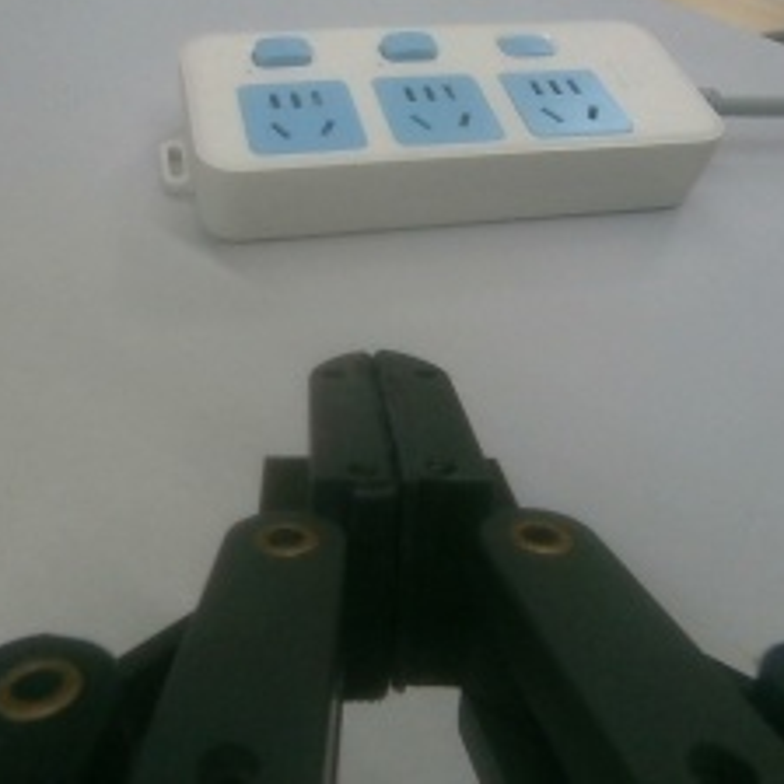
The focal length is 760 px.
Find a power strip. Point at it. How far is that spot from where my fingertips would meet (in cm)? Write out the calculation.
Where the fingertips would meet: at (363, 408), depth ≈ 11.2 cm
Power strip: at (362, 127), depth ≈ 22.3 cm
Ahead = object depth − fingertip depth = 22.3 − 11.2 = 11.1 cm
Right of the fingertips ≈ 0.8 cm
Down from the fingertips ≈ -7.6 cm
Straight-line distance = √(ahead² + right² + down²) = √(11.1² + 0.8² + (-7.6)²) = 13.5 cm
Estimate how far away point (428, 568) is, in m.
0.080
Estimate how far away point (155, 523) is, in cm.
17.7
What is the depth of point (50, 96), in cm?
27.2
